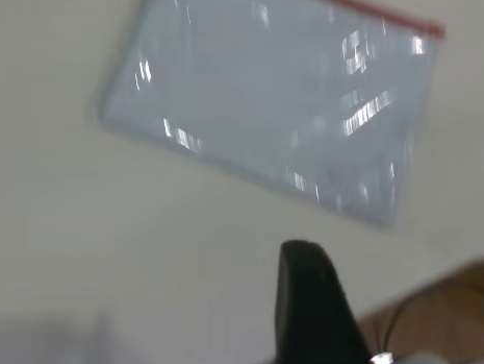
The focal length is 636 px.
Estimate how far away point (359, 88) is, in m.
0.67
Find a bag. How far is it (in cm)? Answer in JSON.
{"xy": [280, 79], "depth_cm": 66.2}
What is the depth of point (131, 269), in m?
0.59
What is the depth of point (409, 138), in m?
0.67
